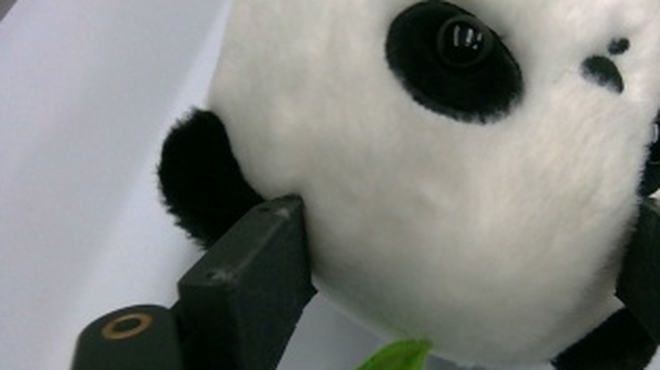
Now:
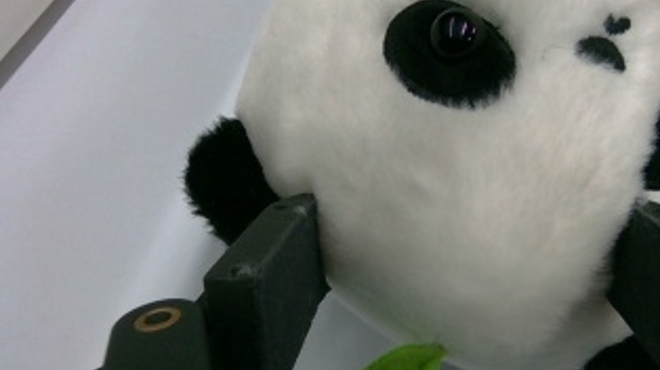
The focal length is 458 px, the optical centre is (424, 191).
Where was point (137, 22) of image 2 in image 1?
[93, 8]
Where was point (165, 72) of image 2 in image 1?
[123, 59]
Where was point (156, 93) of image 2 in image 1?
[116, 80]
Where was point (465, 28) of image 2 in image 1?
moved
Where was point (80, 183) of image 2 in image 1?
[43, 173]
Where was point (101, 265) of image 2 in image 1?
[68, 252]
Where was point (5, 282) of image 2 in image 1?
out of view
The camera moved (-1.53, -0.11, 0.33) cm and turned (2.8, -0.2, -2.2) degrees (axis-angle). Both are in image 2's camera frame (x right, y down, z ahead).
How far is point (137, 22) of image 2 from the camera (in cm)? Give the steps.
Same point in image 1: (93, 8)
Lens distortion: small
Corrected for the turn = (93, 8) rotated by (-2.8, 0.2, 2.2) degrees = (108, 22)
Disparity in x = 108 - 137 = -29 px
Pixels from centre = 108 - 424 = -316 px
Depth = (focal length * move right - pixels from centre * move ahead) / disparity = (458 * (-1.53) - (-316) * 0.33) / (-29) = (-700.74 - (-104.28)) / (-29) = -596.46 / (-29) = 20.6 cm
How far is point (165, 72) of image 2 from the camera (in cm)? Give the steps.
Same point in image 1: (123, 59)
Lens distortion: small
Corrected for the turn = (123, 59) rotated by (-2.8, 0.2, 2.2) degrees = (134, 72)
Disparity in x = 134 - 165 = -31 px
Pixels from centre = 134 - 424 = -290 px
Depth = (focal length * move right - pixels from centre * move ahead) / disparity = (458 * (-1.53) - (-290) * 0.33) / (-31) = (-700.74 - (-95.7)) / (-31) = -605.04 / (-31) = 19.5 cm
